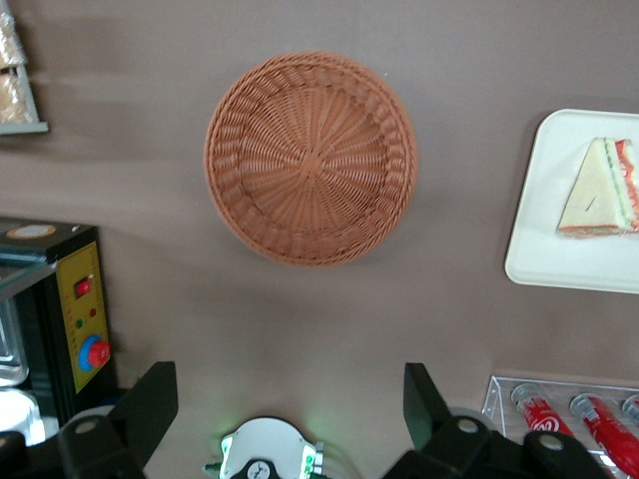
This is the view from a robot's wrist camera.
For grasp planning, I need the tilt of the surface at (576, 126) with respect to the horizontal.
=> Roughly 2 degrees.
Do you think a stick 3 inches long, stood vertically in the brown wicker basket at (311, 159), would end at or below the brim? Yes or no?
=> No.
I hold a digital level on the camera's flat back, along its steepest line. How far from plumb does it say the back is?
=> Roughly 71 degrees.
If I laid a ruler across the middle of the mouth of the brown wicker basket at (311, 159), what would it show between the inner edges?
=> Roughly 11 inches.
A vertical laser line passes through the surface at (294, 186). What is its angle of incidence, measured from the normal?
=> Roughly 1 degree.
